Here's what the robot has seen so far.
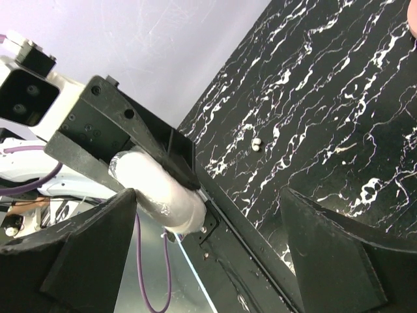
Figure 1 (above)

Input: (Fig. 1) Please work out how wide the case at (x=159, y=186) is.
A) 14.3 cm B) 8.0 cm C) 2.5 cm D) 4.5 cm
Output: C)
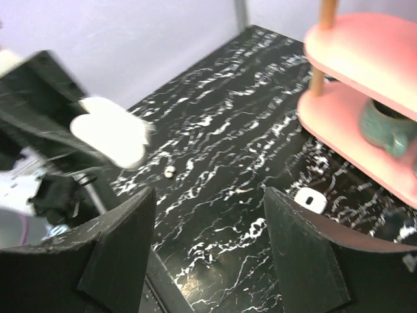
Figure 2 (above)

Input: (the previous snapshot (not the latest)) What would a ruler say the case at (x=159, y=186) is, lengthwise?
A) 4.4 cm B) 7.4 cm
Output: B)
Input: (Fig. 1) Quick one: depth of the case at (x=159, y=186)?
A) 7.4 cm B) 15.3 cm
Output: B)
